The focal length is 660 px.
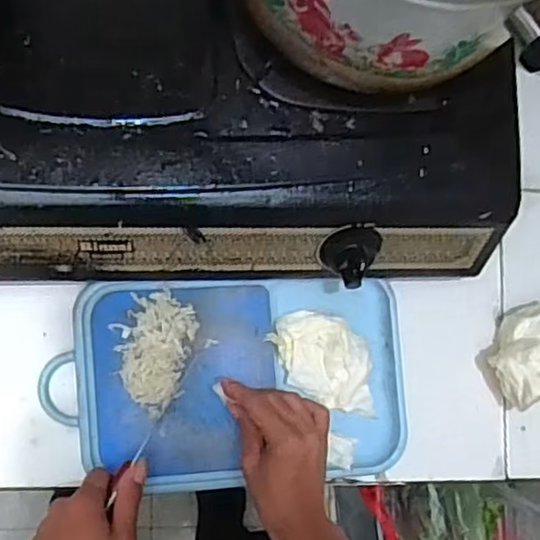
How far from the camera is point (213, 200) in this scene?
55.0 centimetres

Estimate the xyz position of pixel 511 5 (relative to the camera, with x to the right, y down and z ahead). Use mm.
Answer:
(144, -155, 445)

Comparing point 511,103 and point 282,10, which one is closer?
point 282,10

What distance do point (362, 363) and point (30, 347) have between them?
31.5cm

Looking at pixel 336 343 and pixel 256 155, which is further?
pixel 336 343

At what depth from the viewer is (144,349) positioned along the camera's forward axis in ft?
1.95

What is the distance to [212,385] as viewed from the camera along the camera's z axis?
604mm

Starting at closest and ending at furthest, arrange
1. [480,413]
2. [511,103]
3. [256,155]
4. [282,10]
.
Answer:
[282,10] → [256,155] → [511,103] → [480,413]

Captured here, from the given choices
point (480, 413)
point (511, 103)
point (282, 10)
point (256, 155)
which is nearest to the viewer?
point (282, 10)

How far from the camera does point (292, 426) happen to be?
542 millimetres

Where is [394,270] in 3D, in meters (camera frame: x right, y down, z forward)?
(0.119, 0.005, 0.662)

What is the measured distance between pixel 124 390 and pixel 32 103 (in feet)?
0.81

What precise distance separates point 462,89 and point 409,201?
9.8cm

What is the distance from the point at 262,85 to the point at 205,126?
59 millimetres

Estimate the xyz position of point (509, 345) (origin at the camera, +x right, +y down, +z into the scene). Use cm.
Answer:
(22.9, 7.6, 65.2)

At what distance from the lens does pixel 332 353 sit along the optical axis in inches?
25.24

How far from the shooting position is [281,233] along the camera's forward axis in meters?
0.58

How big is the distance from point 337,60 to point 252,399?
10.60 inches

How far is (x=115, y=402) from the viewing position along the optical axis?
588 mm

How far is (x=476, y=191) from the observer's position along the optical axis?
59.4cm

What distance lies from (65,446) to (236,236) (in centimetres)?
24.7

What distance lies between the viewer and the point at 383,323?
66.3cm

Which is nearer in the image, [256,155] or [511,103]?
[256,155]
